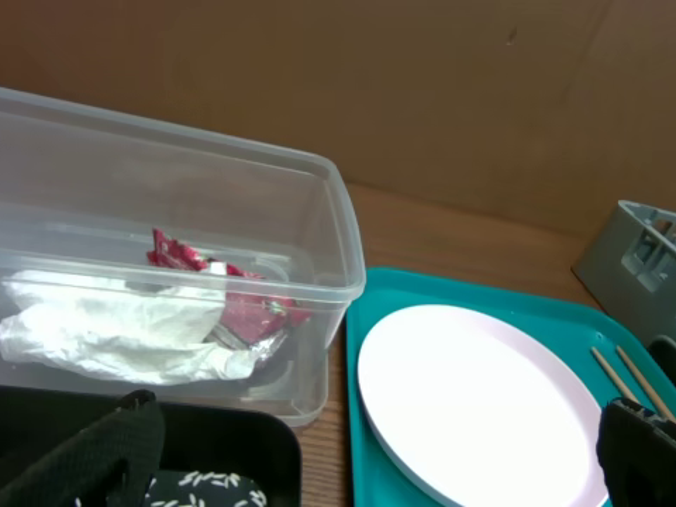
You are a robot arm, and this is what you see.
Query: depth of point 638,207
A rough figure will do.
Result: 21 inches
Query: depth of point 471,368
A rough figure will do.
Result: 14 inches
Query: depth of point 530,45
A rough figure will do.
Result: 21 inches
